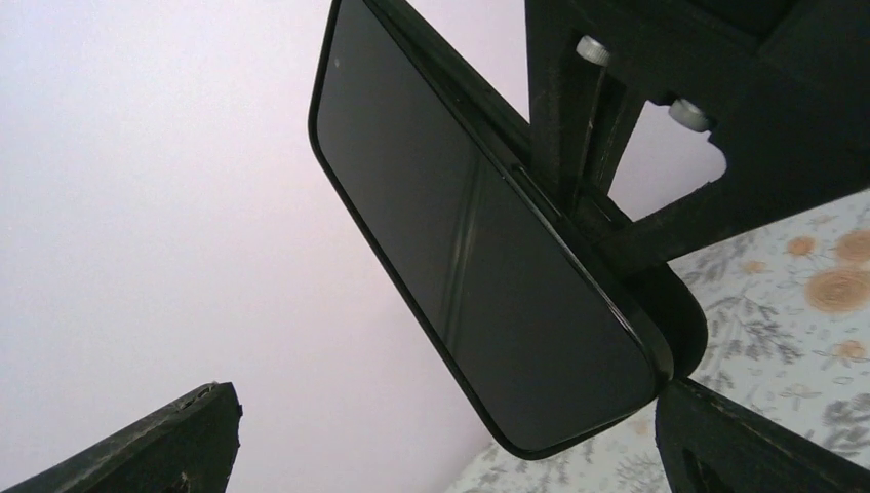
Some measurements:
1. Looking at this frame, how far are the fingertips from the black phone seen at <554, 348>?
0.03 m
